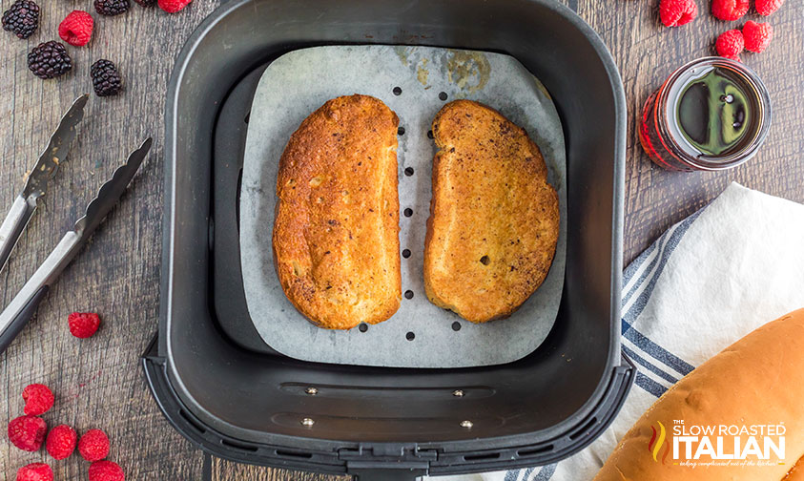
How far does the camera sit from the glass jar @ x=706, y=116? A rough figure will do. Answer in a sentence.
The range from the camera to the glass jar @ x=706, y=116 is 46cm.

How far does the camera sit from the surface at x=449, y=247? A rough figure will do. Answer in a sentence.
The range from the camera to the surface at x=449, y=247 is 46cm.

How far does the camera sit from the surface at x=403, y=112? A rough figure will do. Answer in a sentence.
The range from the camera to the surface at x=403, y=112 is 47cm.

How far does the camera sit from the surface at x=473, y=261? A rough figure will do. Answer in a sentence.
The range from the camera to the surface at x=473, y=261 is 46cm.

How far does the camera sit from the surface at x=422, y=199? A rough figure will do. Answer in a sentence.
The range from the camera to the surface at x=422, y=199 is 47cm.

